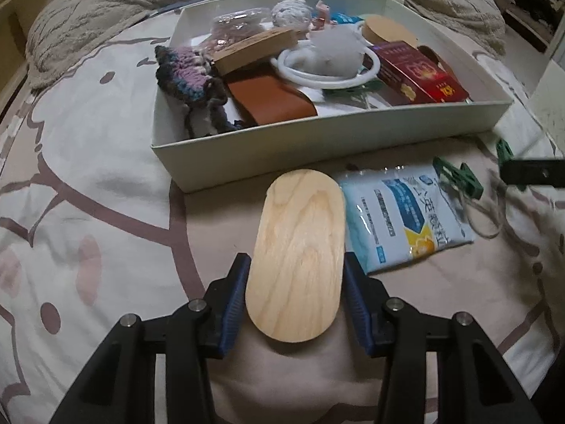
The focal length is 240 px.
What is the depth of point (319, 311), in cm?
9.7
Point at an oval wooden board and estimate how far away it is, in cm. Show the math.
Location: (300, 243)
Edge pixels: (253, 251), (343, 260)
Apparent span = sqrt((343 - 253)^2 + (260 - 251)^2) = 90 px
Real span: about 4.2 cm
Depth = focal length * real span / apparent span = 240 * 4.2 / 90 = 11.2 cm
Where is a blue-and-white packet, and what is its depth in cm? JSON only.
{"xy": [398, 216], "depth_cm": 13.5}
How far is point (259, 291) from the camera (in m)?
0.102
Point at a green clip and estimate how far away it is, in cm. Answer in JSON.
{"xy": [458, 178], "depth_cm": 14.0}
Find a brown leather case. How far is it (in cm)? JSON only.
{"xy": [273, 102], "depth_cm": 15.8}
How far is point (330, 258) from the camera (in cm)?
10.9
